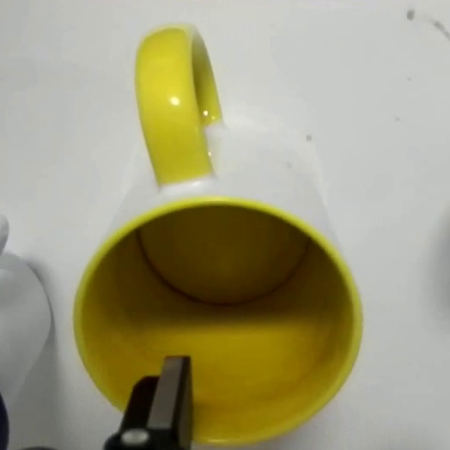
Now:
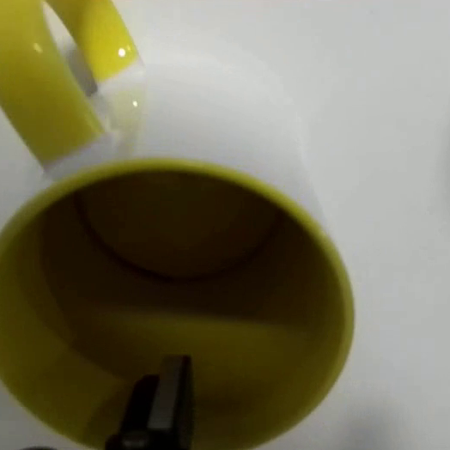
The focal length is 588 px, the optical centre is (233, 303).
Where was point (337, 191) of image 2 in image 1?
hidden
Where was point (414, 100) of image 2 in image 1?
[392, 248]
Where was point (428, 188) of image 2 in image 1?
[414, 307]
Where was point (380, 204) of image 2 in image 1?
[377, 322]
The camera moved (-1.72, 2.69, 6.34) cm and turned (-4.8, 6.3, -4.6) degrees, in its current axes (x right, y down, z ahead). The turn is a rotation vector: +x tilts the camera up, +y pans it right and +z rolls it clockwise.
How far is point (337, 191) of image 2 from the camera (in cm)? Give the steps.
Match in image 1: hidden, so can't triangulate
Depth ≈ 21.5 cm
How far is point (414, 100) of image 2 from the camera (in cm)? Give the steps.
Match in image 1: (392, 248)
Lens distortion: small
Without the rotation = (392, 248) rotated by (4.8, -6.3, 4.6) degrees = (331, 210)
Parallax in y = 210 − 100 = 110 px
Pixels from centre = 210 − 303 = -93 px
Depth = (focal length × move down − pixels from centre × move ahead) / parallax = (588 × 2.69 − (-93) × 6.34) / 110 = (1581.72 − (-589.62)) / 110 = 2171.34 / 110 = 19.7 cm
